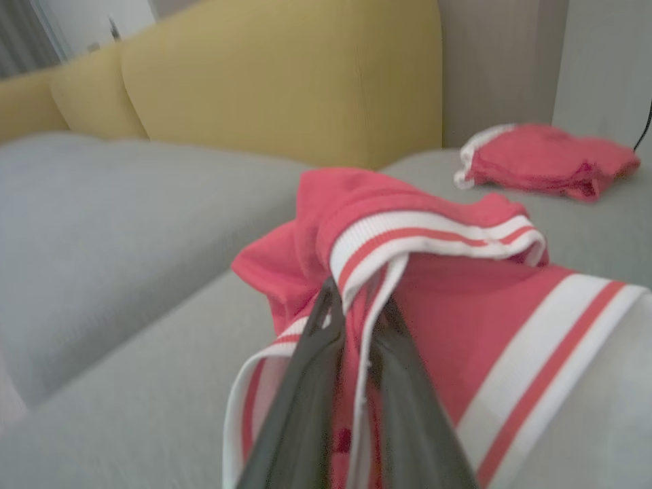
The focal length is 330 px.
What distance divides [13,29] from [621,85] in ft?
12.179

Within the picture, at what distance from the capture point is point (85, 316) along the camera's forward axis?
41.4 centimetres

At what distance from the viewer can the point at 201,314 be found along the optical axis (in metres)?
0.296

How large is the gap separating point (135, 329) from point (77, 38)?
269.1 cm

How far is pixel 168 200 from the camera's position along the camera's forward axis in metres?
0.599

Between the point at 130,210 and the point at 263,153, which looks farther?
the point at 263,153

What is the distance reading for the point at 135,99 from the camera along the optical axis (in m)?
1.287

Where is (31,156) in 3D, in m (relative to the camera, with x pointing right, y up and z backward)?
(-1.202, 0.360, -1.425)

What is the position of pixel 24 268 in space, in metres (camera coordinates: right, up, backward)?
(-0.452, -0.036, -0.518)

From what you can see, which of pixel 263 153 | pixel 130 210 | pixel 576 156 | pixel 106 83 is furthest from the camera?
pixel 106 83

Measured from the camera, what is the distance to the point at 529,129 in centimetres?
41.4

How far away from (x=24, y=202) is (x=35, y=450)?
0.787 m

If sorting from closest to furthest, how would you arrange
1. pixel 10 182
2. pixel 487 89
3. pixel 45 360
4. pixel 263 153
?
pixel 45 360 < pixel 487 89 < pixel 263 153 < pixel 10 182

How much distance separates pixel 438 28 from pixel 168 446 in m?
0.818

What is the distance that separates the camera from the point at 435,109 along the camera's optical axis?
29.71 inches

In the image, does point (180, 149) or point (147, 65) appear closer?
point (180, 149)

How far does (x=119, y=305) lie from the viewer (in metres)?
0.429

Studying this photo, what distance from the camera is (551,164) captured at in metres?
0.347

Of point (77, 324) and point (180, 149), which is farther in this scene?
point (180, 149)

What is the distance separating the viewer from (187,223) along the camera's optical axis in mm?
527

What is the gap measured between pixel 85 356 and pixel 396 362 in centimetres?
46.3

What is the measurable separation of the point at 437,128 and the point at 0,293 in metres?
0.866

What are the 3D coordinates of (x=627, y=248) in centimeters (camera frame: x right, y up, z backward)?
(25.1, -0.3, -25.2)
